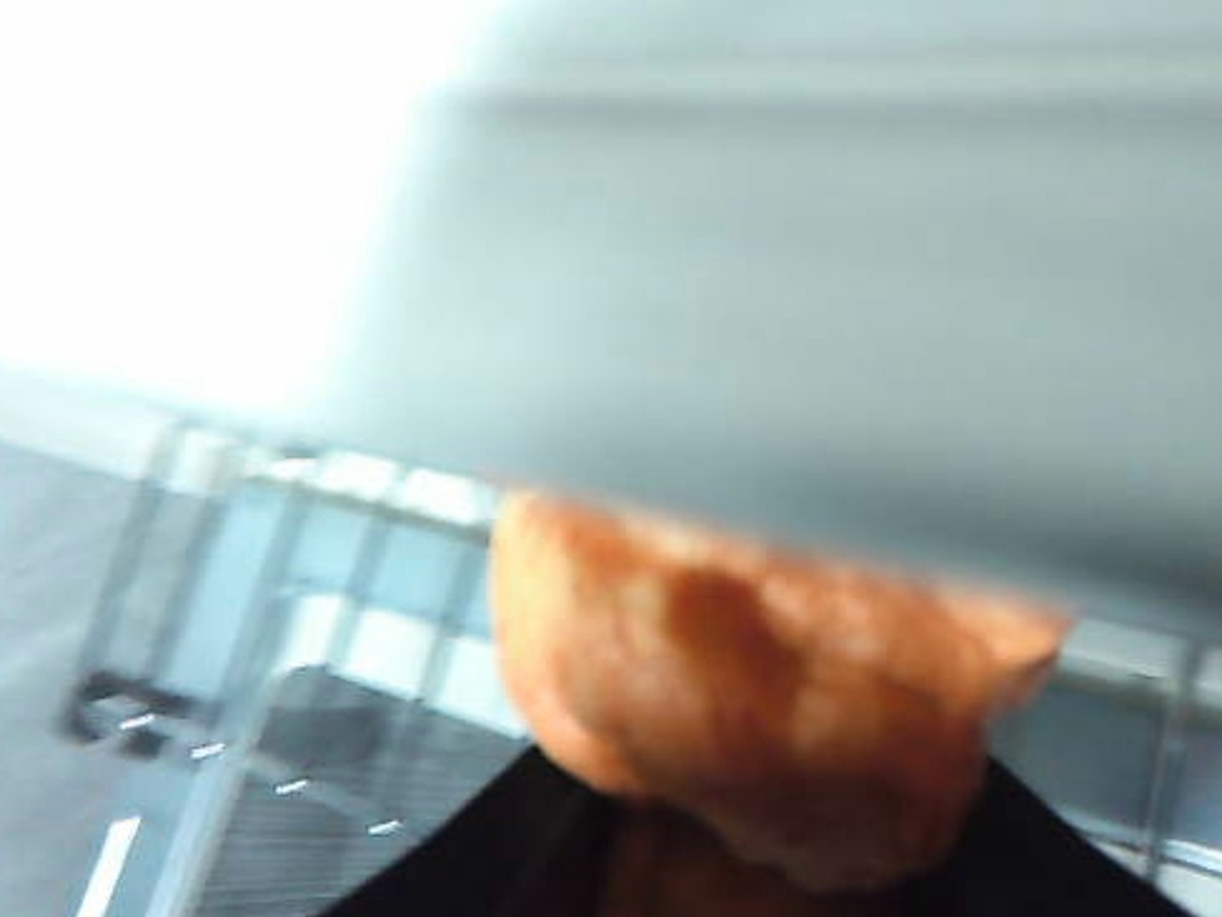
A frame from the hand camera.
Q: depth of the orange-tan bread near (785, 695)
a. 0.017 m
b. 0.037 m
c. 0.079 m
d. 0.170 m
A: c
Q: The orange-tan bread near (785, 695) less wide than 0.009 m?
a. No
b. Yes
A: a
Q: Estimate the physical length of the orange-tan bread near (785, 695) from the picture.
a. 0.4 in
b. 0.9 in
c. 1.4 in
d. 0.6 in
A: c
